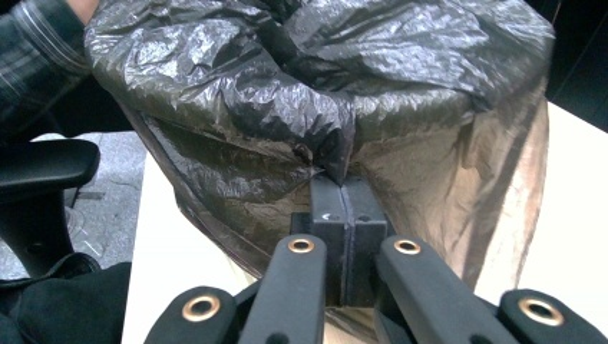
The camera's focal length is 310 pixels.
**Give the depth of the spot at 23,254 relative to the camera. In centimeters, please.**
44.1 cm

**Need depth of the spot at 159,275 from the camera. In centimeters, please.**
26.4 cm

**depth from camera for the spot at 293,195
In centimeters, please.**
11.0 cm

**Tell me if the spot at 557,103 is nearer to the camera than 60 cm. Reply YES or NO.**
NO

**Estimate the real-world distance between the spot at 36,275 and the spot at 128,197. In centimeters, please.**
82.9 cm

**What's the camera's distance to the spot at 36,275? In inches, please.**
18.5 in

